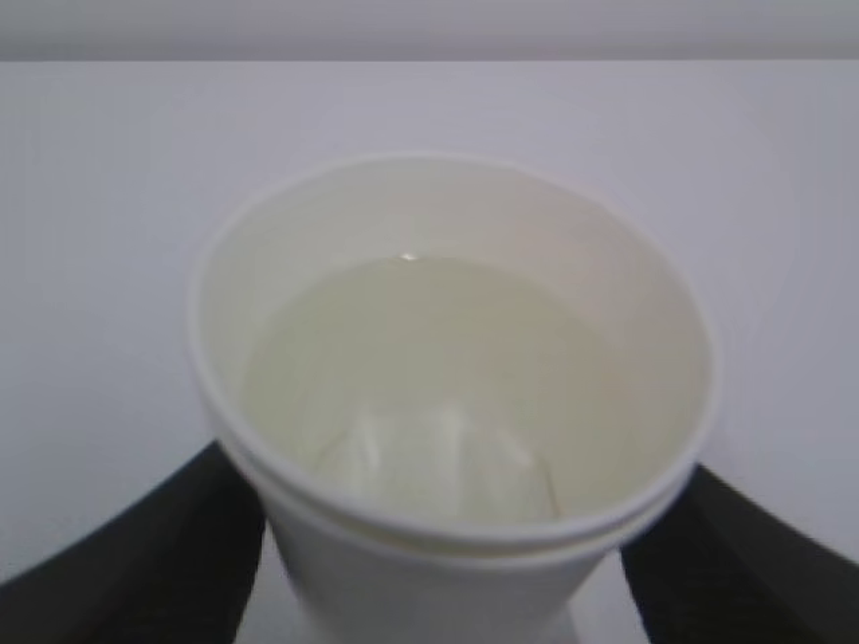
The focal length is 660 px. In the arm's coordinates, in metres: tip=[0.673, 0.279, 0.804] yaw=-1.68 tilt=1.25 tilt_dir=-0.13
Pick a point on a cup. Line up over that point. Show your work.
Cup: at (454, 218)
Spot straight below the gripper: (421, 599)
Gap right in the picture ≈ -0.001 m
Gap up in the picture ≈ 0.031 m
Picture right, in the arm's axes = (cos(yaw), sin(yaw)) = (cos(-1.68), sin(-1.68)) = (-0.109, -0.994)
Picture up, in the arm's axes = (-sin(yaw), cos(yaw)) = (0.994, -0.109)
Move = gap right · picture right + gap up · picture up = -0.001 · (-0.109, -0.994) + 0.031 · (0.994, -0.109) = (0.031, -0.002) m
New position = tip + move = (0.673, 0.279) + (0.031, -0.002) = (0.704, 0.277) m
Length of the move = √(0.031² + (-0.002)²) = 0.031 m
Already lined up (within 0.02 m)? 0.031 ≥ 0.02, so no
